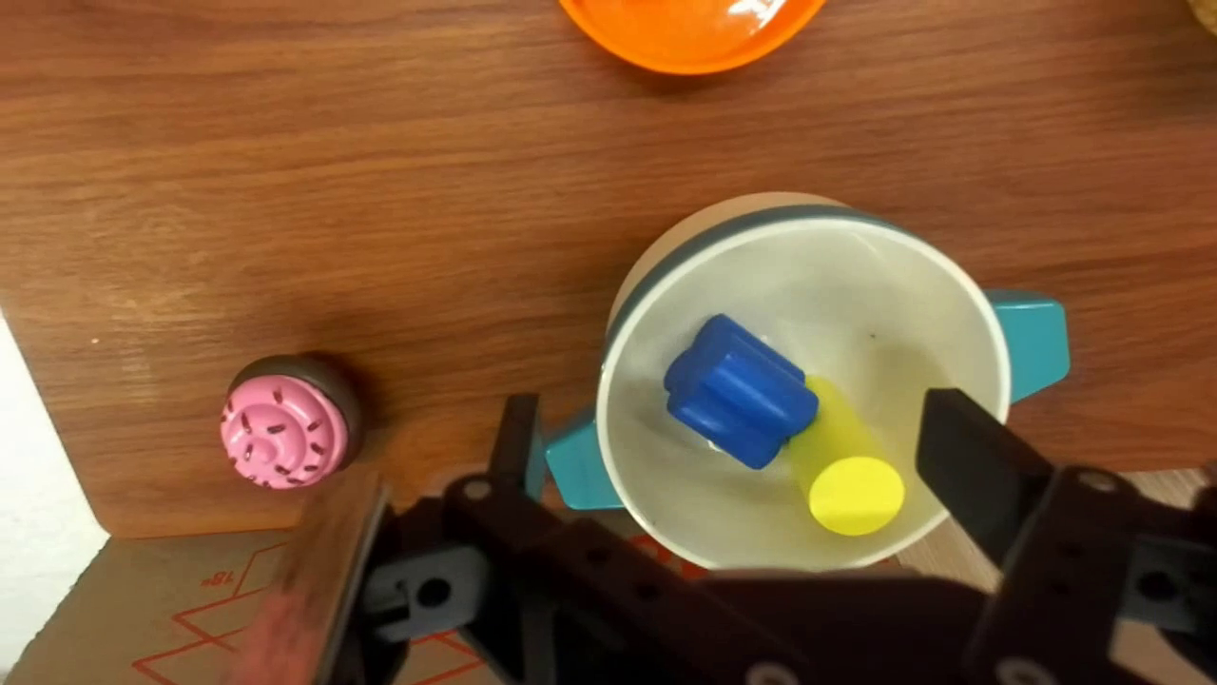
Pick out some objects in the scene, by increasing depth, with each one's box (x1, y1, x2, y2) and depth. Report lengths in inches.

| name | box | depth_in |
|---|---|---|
| yellow cylinder block | [783, 377, 905, 536] | 8.3 |
| blue toy block | [664, 314, 819, 469] | 9.2 |
| pink toy cupcake | [221, 355, 363, 489] | 9.2 |
| cardboard box | [7, 472, 1207, 685] | 11.9 |

